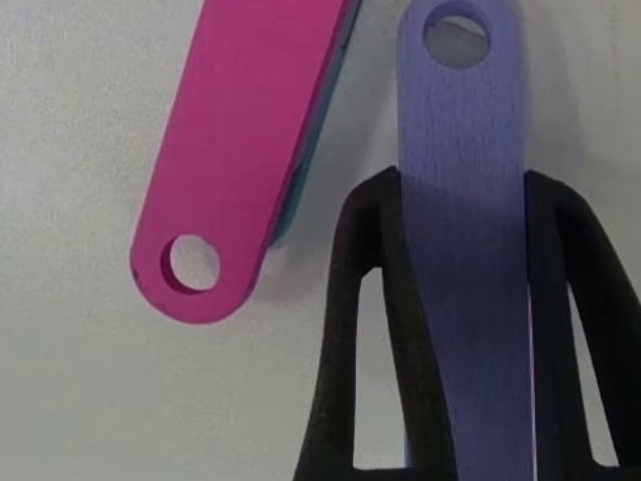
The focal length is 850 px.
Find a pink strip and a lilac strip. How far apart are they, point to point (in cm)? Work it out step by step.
Pink strip: at (277, 33), depth ~ 12.3 cm
Lilac strip: at (457, 111), depth ~ 11.6 cm
Gap in the image plane ~ 2.9 cm
Depth gap = 12.3 - 11.6 = 0.7 cm
Distance = sqrt(gap in the image plane**2 + depth gap**2) = sqrt(2.9**2 + 0.7**2) = 3.0 cm
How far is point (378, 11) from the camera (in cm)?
13.3
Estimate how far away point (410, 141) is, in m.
0.117
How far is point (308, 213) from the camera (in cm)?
14.0
